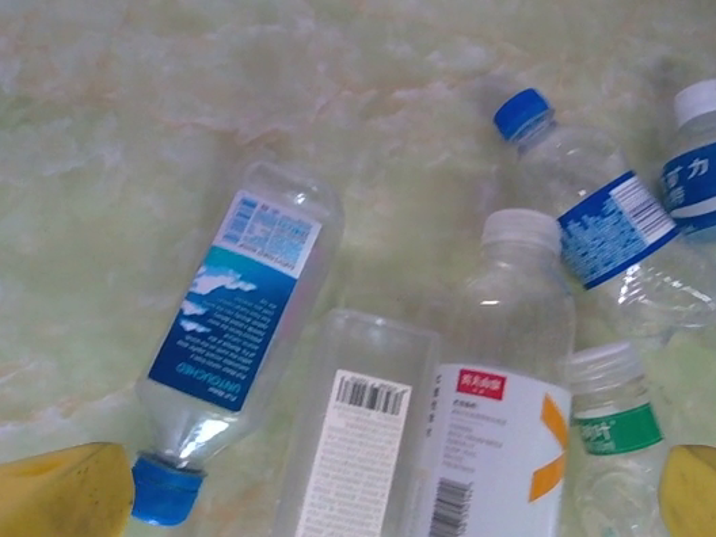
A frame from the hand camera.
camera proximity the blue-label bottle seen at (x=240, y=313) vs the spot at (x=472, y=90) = blue-label bottle seen at (x=240, y=313)
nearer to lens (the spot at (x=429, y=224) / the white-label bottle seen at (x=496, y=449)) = white-label bottle seen at (x=496, y=449)
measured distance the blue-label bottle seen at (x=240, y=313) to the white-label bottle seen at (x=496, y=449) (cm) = 12.1
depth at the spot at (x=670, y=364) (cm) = 30.5
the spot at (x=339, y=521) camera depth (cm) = 21.2
